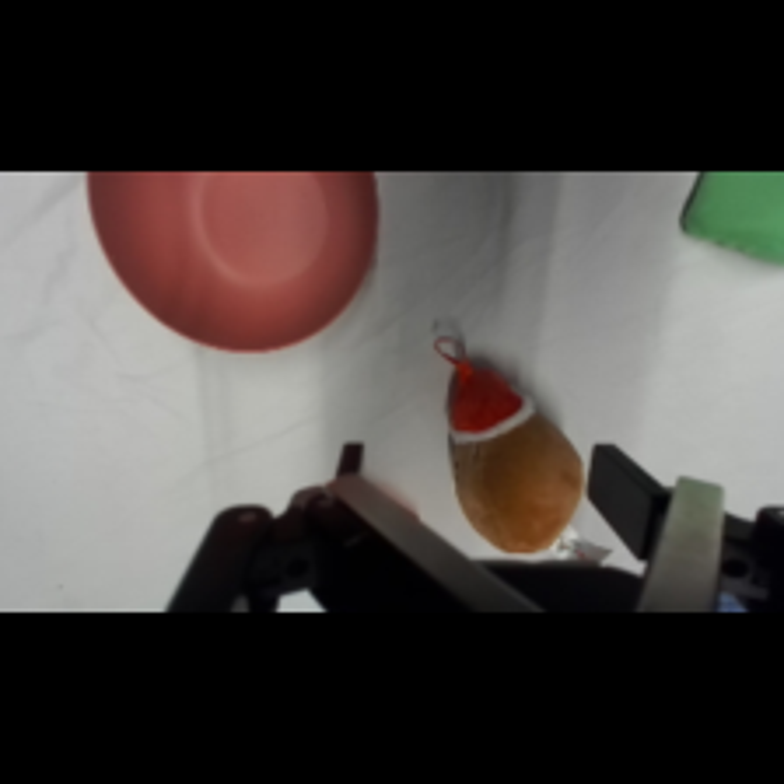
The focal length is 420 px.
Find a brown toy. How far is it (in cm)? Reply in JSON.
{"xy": [512, 470], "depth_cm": 28.7}
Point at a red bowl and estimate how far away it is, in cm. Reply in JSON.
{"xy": [232, 253], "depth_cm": 31.4}
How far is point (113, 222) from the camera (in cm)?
26.9
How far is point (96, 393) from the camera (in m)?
0.351
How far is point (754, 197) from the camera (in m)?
0.274
